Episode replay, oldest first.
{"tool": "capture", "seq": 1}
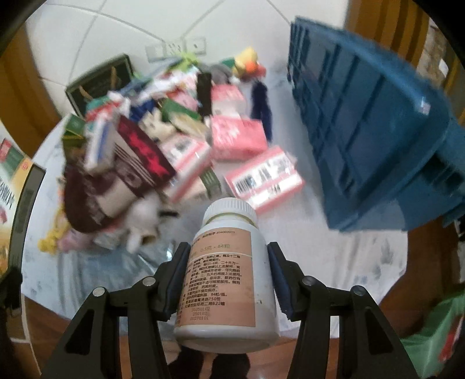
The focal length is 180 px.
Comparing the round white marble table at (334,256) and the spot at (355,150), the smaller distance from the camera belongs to the spot at (355,150).
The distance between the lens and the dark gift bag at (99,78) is 0.42 m.
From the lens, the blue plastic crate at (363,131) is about 0.15 m away.
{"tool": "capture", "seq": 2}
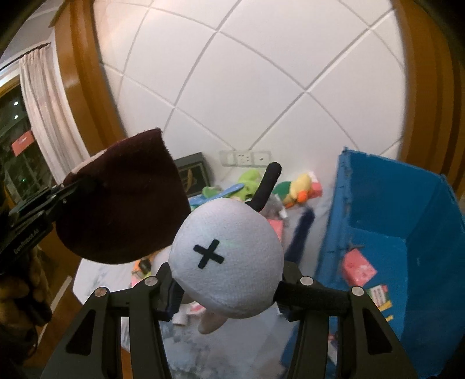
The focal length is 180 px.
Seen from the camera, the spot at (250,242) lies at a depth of 0.07 m.
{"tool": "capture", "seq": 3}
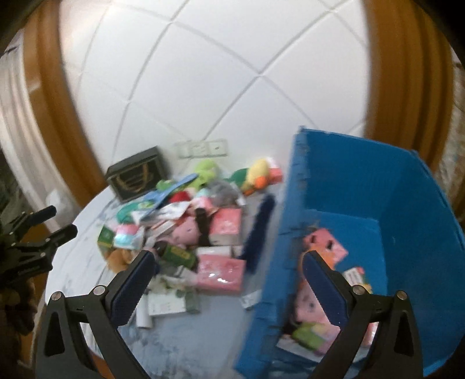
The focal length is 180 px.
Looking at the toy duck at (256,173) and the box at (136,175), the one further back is the box.
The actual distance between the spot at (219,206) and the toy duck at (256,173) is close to 0.18 m.
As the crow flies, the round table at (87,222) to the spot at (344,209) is 1.20 m.
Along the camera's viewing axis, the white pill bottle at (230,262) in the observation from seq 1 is 0.09 m out.
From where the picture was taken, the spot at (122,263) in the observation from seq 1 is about 0.28 m away.
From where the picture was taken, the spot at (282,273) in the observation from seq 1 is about 0.09 m away.
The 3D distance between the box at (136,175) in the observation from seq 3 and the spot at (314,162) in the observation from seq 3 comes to 0.73 m.
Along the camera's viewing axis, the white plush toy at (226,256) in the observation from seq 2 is 0.06 m out.
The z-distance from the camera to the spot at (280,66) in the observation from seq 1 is 0.64 m.
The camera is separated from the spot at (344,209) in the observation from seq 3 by 0.56 m.
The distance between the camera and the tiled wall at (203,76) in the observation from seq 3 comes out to 0.58 m.
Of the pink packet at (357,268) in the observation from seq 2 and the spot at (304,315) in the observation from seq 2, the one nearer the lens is the spot at (304,315) in the observation from seq 2.
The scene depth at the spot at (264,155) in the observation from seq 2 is 0.80 m.
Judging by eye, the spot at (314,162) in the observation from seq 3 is 0.51 m from the camera.
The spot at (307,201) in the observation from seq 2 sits 0.72 m from the camera.
